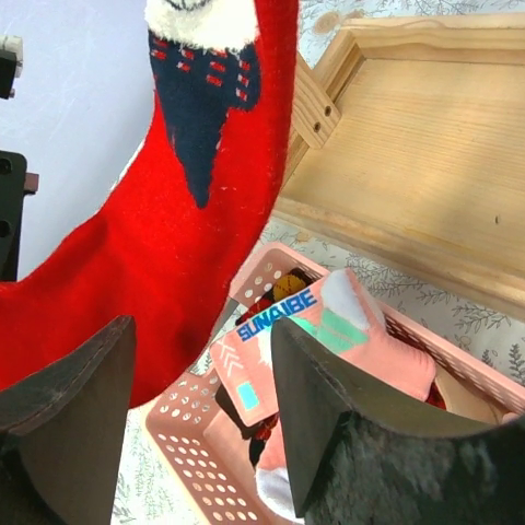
The arm's lateral step to align the jaws with the red sock at 144,265 is 0.022m to the left.
The basket at 193,432 is located 0.348m from the end effector's fingertips.
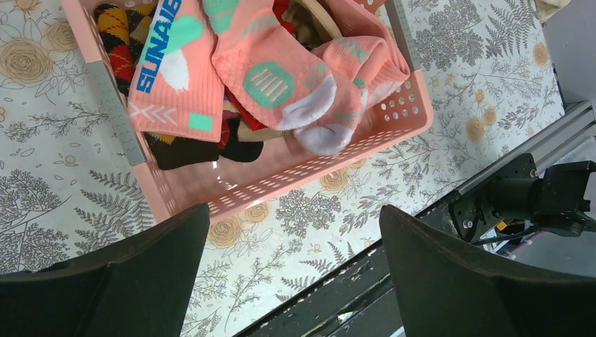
The arm's lateral step to align the jaws with the basket at 232,185 is 0.071m to the left.
The pink sock at 176,89 is located 0.182m from the end effector's fingertips.
